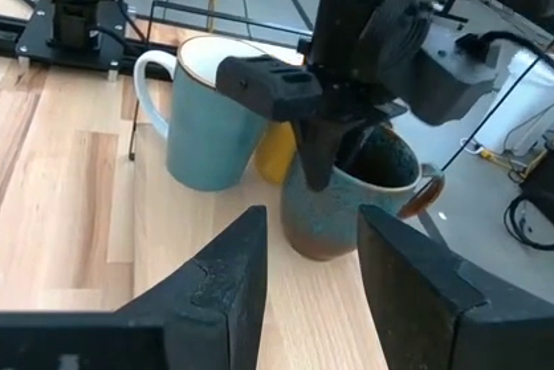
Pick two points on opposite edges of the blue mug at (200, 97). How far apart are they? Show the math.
Physical size ≈ 13.8 cm
Endpoints: (198, 37), (204, 190)
Size in pixels = √((204 − 198)² + (190 − 37)²) = 153 px
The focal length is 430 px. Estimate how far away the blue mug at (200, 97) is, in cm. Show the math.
Depth = focal length × physical size ÷ size in pixels = 430 × 13.8 ÷ 153 = 38.8 cm
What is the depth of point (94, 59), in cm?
55.5
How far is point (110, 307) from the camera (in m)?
0.340
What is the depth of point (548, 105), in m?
2.271
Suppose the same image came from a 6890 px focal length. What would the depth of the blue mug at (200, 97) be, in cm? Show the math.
Depth = focal length × physical size ÷ size in pixels = 6890 × 13.8 ÷ 153 = 621.5 cm
